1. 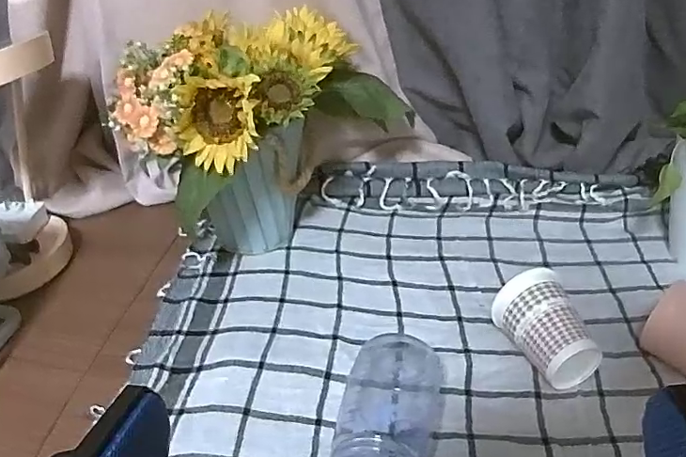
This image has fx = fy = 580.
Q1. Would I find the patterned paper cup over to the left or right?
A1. right

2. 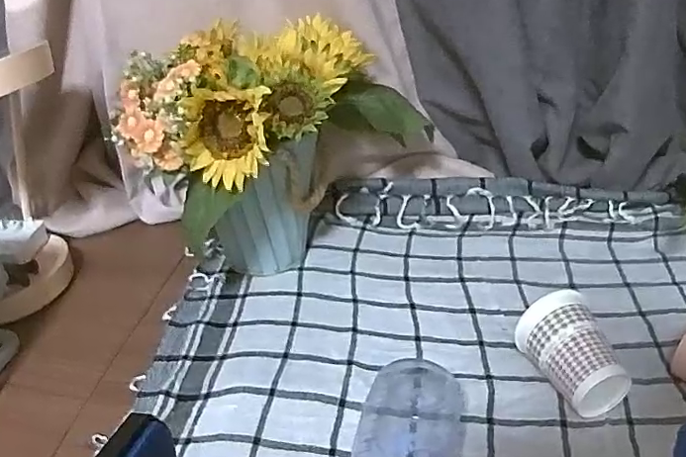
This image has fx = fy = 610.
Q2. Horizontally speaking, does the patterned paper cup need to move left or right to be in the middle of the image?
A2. left

